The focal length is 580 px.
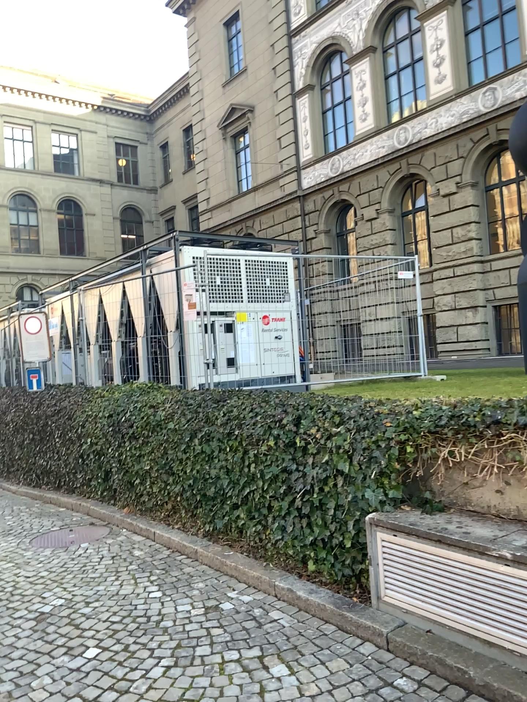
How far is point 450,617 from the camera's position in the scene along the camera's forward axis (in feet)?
9.57

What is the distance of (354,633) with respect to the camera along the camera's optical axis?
10.3 feet

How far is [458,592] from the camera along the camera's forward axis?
113 inches

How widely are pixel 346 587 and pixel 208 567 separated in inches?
44.3

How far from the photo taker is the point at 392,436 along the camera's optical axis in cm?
348

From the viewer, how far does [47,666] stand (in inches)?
122

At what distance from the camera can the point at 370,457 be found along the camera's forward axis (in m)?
3.55

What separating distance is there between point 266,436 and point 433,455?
140 centimetres

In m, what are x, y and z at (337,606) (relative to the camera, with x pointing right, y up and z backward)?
(0.44, -1.53, -3.39)

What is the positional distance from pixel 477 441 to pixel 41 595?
10.0ft

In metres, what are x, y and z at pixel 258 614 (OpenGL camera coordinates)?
(-0.03, -1.61, -3.47)

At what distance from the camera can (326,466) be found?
12.5 feet

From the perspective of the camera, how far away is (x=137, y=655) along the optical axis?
3135 millimetres

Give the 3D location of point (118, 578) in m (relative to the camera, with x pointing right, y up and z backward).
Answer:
(-1.03, -1.69, -4.18)

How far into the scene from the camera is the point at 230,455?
15.4 ft
